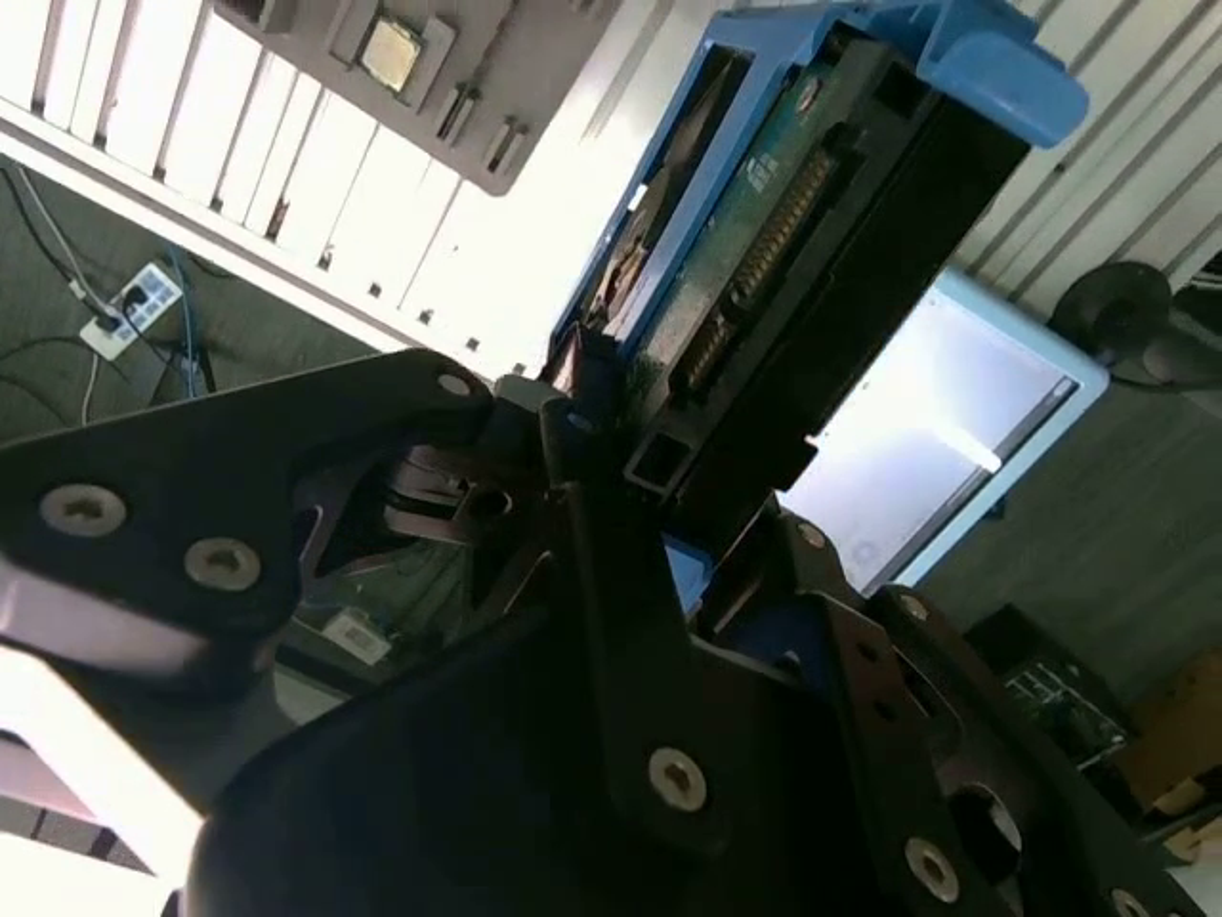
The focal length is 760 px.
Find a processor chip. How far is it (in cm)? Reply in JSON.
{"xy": [392, 48], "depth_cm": 45.8}
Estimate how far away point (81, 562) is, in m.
0.061
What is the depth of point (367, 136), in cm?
49.9
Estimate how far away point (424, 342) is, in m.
0.572
